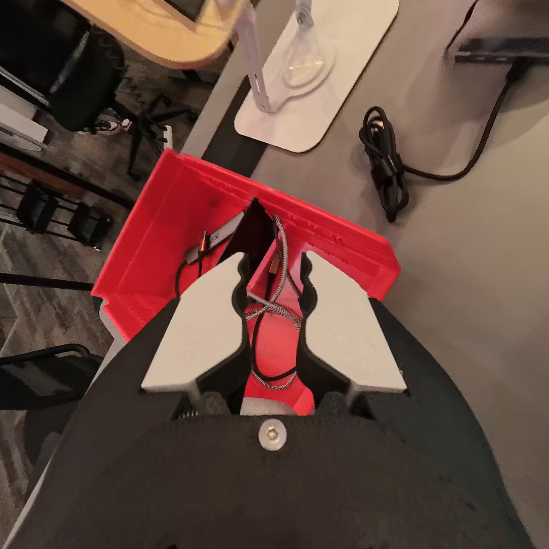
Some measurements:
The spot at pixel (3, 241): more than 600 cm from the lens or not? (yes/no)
No
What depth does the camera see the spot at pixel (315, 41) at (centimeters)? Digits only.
32.8
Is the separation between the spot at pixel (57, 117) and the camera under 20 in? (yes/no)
No
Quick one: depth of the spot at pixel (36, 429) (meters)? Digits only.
0.932
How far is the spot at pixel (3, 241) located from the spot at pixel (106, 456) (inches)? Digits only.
168.9
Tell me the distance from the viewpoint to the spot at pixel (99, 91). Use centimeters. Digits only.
112.8
